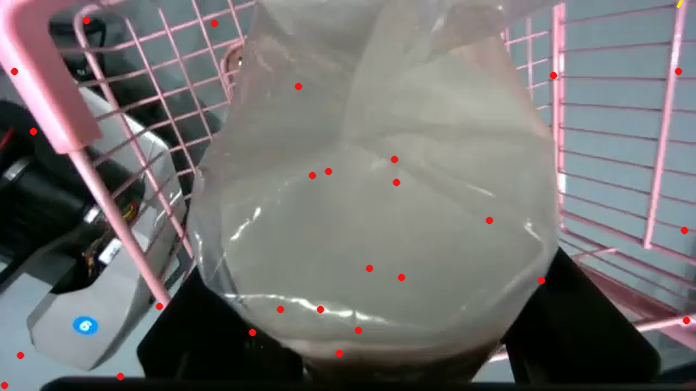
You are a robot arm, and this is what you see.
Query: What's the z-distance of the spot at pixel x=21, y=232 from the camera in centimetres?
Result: 69.6 cm.
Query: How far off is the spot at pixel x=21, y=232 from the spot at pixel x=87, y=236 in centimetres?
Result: 11.6 cm.
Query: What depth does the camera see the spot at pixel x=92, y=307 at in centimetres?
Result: 74.5 cm.
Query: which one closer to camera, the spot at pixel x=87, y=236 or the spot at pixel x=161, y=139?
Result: The spot at pixel x=161, y=139.
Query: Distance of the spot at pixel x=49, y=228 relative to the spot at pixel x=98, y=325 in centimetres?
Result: 22.7 cm.
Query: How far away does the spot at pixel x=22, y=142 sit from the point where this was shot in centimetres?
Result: 63.4 cm.
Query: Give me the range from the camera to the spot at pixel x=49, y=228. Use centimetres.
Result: 70.5 cm.
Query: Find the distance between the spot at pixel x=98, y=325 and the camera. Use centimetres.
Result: 76.1 cm.
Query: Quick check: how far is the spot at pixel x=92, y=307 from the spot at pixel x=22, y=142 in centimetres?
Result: 35.1 cm.
